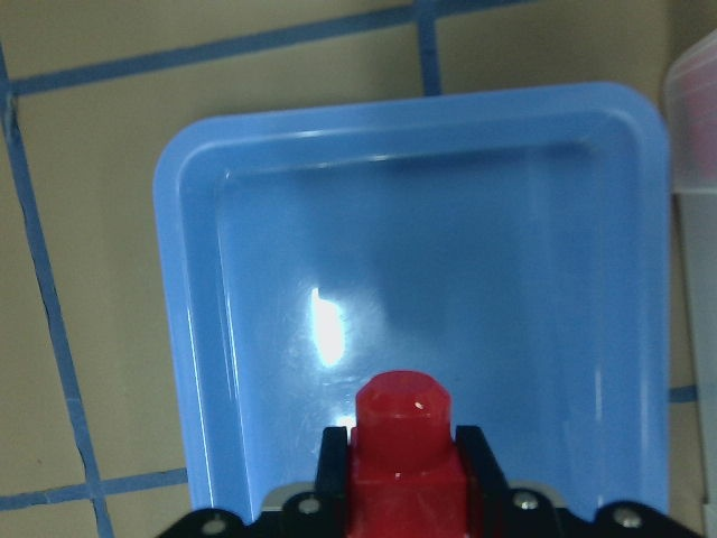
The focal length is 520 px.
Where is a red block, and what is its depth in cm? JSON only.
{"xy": [402, 447], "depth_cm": 13.1}
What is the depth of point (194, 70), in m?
0.289
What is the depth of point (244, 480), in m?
0.314
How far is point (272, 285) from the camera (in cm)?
30.2
